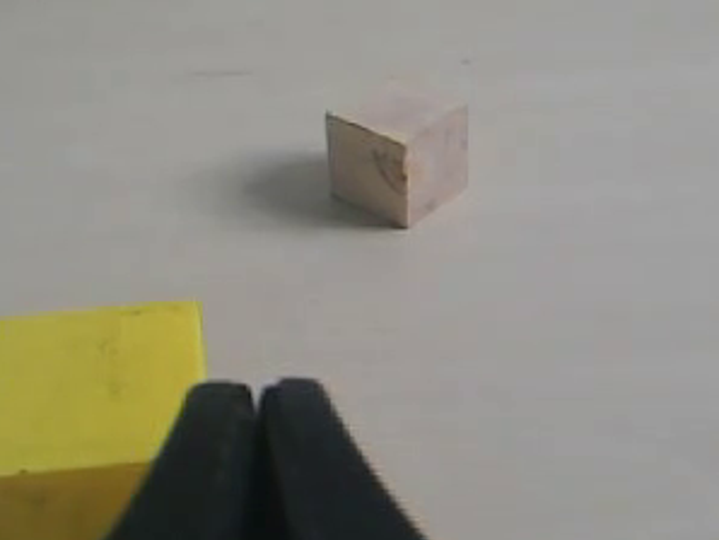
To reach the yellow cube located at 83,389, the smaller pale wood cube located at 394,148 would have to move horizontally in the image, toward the left.
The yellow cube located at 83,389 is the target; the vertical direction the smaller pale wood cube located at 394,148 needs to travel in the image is down.
